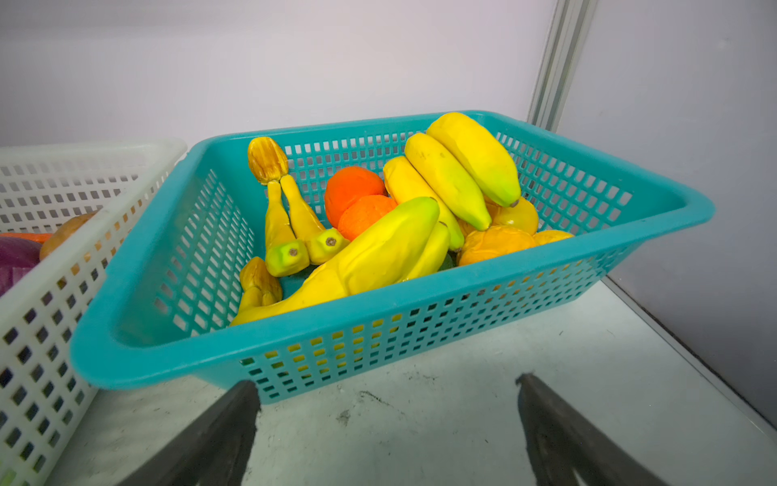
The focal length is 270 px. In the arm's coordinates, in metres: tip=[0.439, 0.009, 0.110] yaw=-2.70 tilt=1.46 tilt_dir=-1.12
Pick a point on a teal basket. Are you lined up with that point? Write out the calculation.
Teal basket: at (378, 336)
Spot straight below the gripper: (380, 390)
Gap right in the picture ≈ -0.002 m
Gap up in the picture ≈ 0.050 m
Picture right, in the arm's axes = (cos(yaw), sin(yaw)) = (cos(-2.70), sin(-2.70)) = (-0.904, -0.427)
Picture up, in the arm's axes = (-sin(yaw), cos(yaw)) = (0.427, -0.904)
Move = gap right × picture right + gap up × picture up = -0.002 × (-0.904, -0.427) + 0.050 × (0.427, -0.904) = (0.023, -0.044) m
Goal = tip + move = (0.439, 0.009) + (0.023, -0.044) = (0.462, -0.035) m
Distance to move = √(0.023² + (-0.044)²) = 0.050 m
Lined up (within 0.02 m)? 0.050 ≥ 0.02, so no
